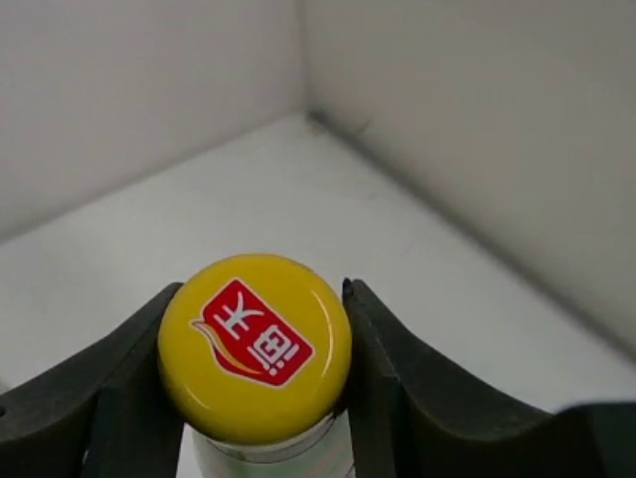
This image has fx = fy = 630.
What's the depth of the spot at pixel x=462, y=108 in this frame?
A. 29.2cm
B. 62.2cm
B
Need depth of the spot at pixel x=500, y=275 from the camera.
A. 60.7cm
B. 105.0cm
A
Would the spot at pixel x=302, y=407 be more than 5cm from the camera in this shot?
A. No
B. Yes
B
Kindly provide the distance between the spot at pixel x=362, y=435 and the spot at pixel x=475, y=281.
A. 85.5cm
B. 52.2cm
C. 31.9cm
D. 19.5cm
B
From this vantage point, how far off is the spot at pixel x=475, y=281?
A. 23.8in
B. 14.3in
A
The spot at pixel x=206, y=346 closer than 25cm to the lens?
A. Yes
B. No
A
